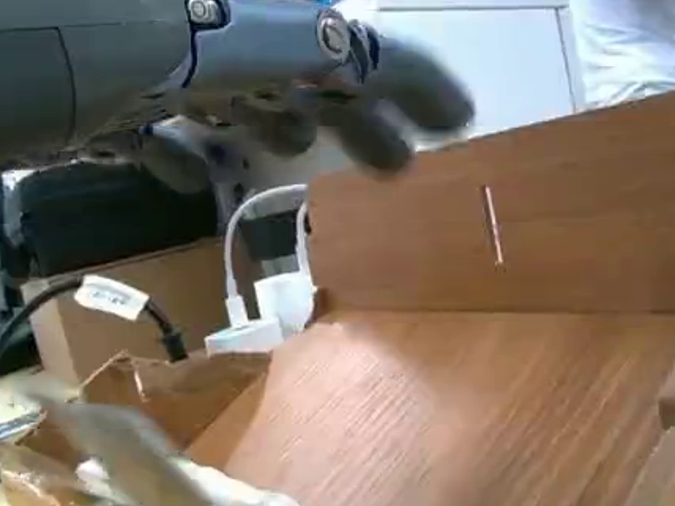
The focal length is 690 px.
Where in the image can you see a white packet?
(242, 505)

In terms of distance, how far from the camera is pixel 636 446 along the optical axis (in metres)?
0.17

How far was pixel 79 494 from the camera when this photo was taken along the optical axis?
0.19 meters

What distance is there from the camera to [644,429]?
6.98 inches

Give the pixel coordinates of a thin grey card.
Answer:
(137, 475)

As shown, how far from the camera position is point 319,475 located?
220mm

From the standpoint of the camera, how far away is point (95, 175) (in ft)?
2.44

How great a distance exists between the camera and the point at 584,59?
0.53 m

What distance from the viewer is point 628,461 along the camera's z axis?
0.17 m
